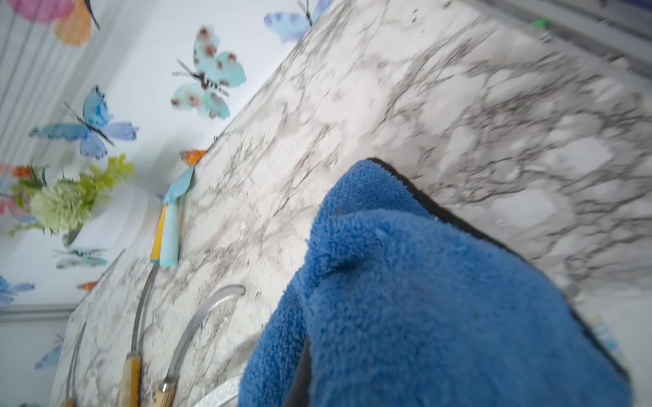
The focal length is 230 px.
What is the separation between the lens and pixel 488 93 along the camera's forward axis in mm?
183

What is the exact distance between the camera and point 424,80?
0.718 ft

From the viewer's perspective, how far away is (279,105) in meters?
0.349

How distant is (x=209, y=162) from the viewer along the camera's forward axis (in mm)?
430

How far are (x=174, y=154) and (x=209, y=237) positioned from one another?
0.228 meters

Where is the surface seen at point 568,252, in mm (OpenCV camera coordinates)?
(142, 28, 134)

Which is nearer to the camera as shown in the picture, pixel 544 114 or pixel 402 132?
pixel 544 114

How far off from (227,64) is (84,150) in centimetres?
30.3

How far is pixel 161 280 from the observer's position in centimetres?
40.6

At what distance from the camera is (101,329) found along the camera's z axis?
0.498 metres

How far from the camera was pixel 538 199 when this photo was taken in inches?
5.83

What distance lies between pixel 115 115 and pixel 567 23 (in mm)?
585

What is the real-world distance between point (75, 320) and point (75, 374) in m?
0.172

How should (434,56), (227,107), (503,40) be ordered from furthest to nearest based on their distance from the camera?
(227,107) > (434,56) > (503,40)

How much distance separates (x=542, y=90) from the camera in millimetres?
164

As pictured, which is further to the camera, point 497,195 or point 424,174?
point 424,174

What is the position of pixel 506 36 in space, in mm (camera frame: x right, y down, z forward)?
(148, -128, 188)
